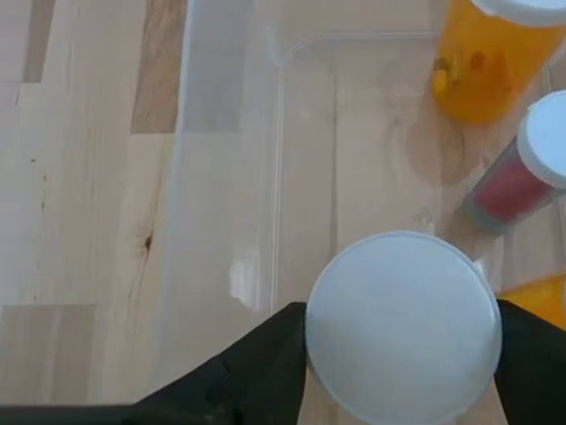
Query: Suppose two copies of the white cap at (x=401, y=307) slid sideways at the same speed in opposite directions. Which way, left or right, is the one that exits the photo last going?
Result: left
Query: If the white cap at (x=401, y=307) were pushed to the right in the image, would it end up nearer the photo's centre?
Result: no
